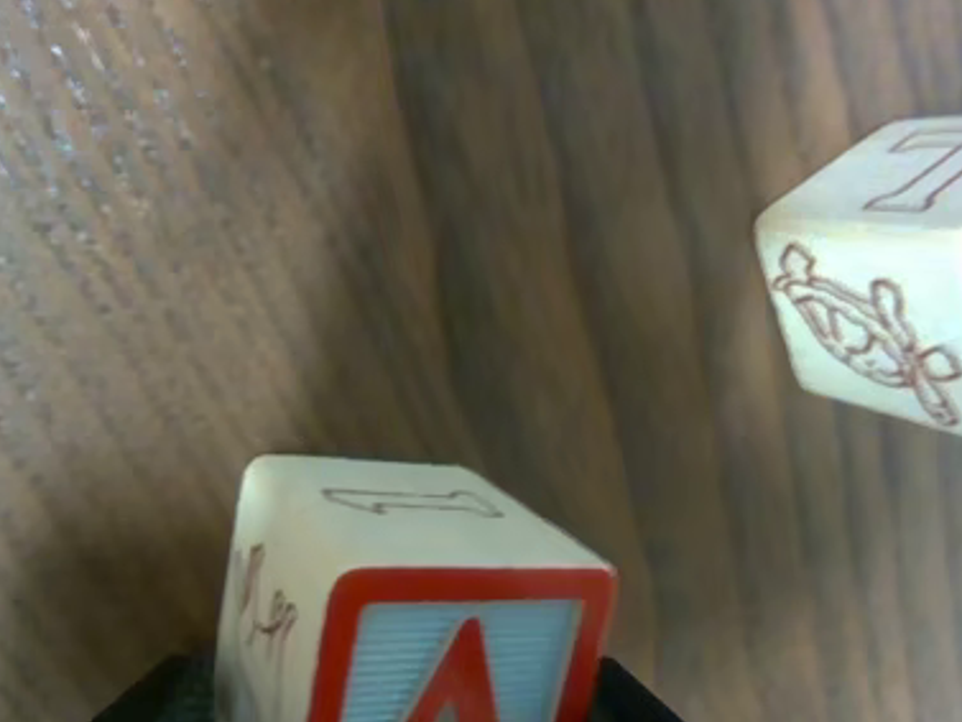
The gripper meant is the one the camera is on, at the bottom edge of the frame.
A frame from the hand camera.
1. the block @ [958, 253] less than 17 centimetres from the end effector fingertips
Yep
